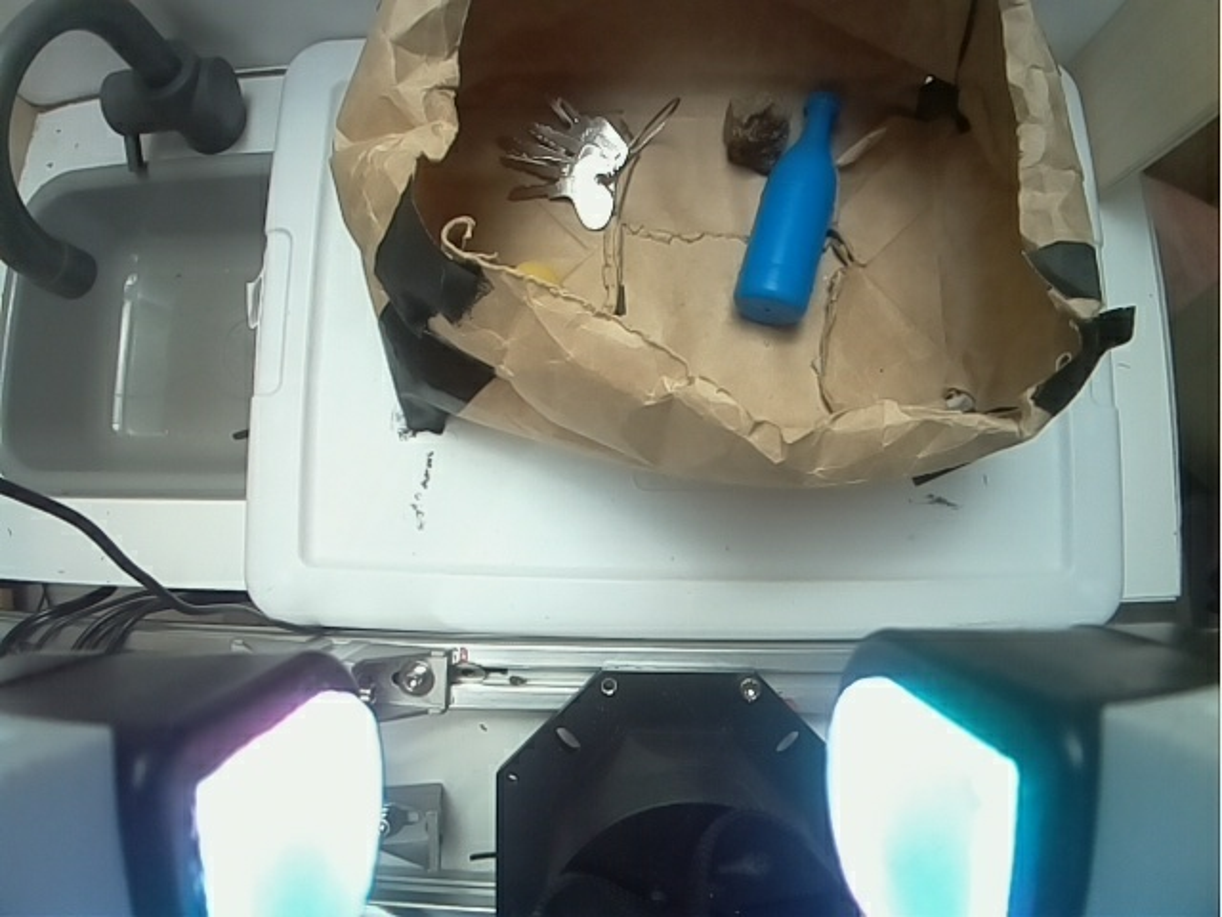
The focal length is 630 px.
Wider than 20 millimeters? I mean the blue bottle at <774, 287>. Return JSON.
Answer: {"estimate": true}
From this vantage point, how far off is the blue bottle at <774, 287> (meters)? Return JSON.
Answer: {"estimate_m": 0.260}
